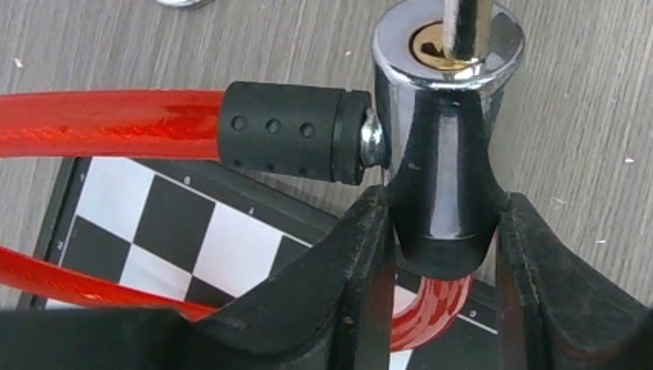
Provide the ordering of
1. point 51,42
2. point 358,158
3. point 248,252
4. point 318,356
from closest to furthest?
point 318,356
point 358,158
point 248,252
point 51,42

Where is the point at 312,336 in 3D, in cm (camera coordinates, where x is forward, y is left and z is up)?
(7.1, 0.1, -1.5)

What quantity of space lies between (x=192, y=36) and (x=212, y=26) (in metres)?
0.012

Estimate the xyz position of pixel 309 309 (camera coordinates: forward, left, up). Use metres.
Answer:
(0.084, 0.002, -0.015)

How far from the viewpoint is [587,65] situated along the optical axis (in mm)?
254

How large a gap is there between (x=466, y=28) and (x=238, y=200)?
0.223 meters

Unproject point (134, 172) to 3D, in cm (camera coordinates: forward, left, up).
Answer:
(33.1, 8.7, 0.7)

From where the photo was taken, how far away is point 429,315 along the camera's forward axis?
0.553 feet

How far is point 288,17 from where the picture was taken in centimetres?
31.3

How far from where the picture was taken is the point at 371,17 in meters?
0.294

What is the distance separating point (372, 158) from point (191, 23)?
244 millimetres

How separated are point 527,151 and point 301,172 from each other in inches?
6.68

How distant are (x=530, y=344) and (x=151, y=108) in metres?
0.084

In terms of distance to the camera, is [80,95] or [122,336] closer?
[122,336]

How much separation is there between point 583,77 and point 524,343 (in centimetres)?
20.3

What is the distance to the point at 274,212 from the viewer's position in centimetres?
29.9

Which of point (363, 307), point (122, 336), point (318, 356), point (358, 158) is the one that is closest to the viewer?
point (122, 336)

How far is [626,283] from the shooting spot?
0.254 meters

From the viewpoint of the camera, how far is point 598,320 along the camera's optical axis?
0.242 feet

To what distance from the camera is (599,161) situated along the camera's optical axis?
0.255 m

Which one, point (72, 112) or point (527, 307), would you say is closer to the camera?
point (527, 307)

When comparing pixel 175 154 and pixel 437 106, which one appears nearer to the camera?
pixel 437 106

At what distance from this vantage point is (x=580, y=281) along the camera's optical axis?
8.8cm
